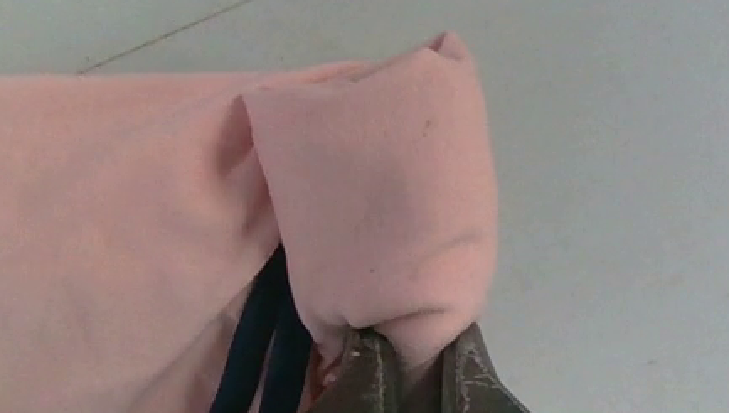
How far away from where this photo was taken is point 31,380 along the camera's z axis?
135mm

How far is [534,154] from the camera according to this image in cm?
15.1

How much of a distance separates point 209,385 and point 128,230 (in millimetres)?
33

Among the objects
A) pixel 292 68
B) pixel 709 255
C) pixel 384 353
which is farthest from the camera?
pixel 709 255

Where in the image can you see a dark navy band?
(258, 354)

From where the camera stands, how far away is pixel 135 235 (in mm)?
133

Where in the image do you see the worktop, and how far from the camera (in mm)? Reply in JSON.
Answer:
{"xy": [643, 42], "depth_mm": 149}

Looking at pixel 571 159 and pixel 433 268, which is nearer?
pixel 433 268

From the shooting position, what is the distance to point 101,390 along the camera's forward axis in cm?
13.6

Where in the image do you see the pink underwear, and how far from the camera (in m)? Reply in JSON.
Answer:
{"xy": [54, 265], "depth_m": 0.133}

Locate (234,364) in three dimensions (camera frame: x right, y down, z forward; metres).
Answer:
(-0.024, 0.029, 0.135)

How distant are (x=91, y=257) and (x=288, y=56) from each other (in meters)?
0.051

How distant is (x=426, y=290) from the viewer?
0.120 metres

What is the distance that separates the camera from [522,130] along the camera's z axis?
149 mm

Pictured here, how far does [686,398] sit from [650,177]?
0.189ft

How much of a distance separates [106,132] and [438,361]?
0.070m

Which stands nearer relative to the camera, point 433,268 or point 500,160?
point 433,268

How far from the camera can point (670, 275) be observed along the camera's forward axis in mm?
162

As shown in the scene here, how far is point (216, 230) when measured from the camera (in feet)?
0.438

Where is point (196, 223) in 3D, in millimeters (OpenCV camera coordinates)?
(-30, 3, 133)
